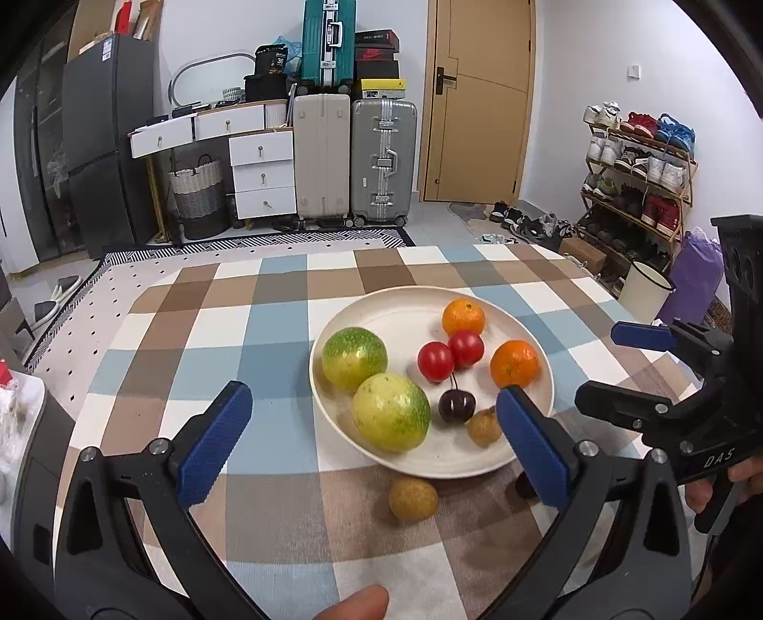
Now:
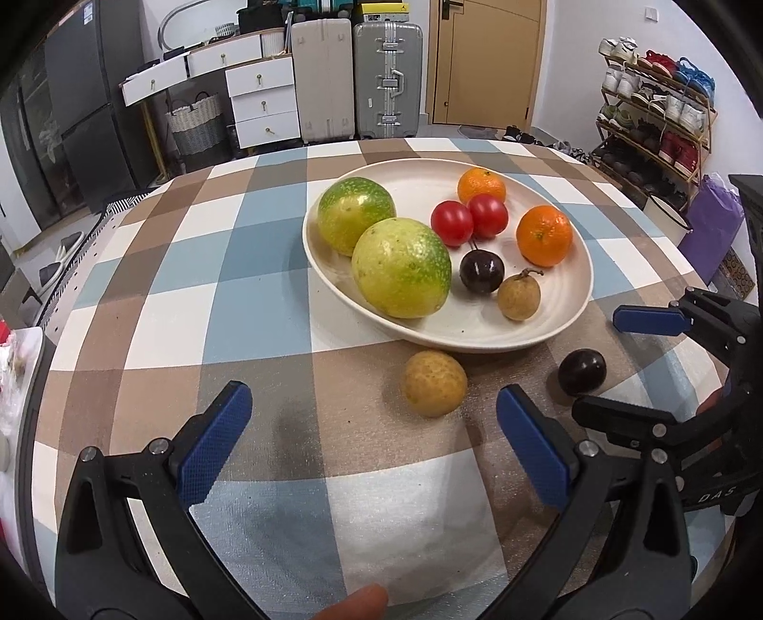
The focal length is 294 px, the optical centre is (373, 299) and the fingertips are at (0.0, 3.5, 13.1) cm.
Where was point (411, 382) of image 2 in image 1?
[396, 502]
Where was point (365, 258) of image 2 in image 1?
[363, 411]
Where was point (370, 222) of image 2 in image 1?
[366, 373]
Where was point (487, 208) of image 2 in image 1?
[465, 343]
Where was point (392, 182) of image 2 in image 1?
[385, 309]
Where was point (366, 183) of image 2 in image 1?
[364, 337]
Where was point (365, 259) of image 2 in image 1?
[363, 412]
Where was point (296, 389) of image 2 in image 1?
[305, 500]
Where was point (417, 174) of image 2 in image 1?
[407, 301]
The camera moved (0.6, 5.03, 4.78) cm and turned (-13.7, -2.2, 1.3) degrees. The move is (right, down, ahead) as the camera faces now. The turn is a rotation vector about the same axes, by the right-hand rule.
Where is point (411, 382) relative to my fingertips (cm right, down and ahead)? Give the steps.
Match in image 1: (396, 502)
Lens distortion: too large to triangulate
Estimated depth ≈ 13.2 cm
Right of the camera = (x − centre x) × depth ÷ focal length = (411 − 373) × 13.2 ÷ 294 = 1.7 cm
Down from the camera = (y − centre y) × depth ÷ focal length = (382 − 299) × 13.2 ÷ 294 = 3.7 cm
Offset = (right, down, depth) − fingertips = (1.7, 3.7, 13.2) − (0.0, 3.5, 13.1) = (1.7, 0.2, 0.1) cm
Between the fingers? yes
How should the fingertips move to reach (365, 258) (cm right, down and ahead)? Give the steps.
Match in image 1: (363, 411)
Lens distortion: too large to triangulate
Estimated depth ≈ 15.3 cm
Right of the camera = (x − centre x) × depth ÷ focal length = (365 − 373) × 15.3 ÷ 294 = -0.4 cm
Down from the camera = (y − centre y) × depth ÷ focal length = (258 − 299) × 15.3 ÷ 294 = -2.1 cm
Offset = (right, down, depth) − fingertips = (-0.4, -2.1, 15.3) − (0.0, 3.5, 13.1) = (-0.4, -5.6, 2.2) cm
Between the fingers? no
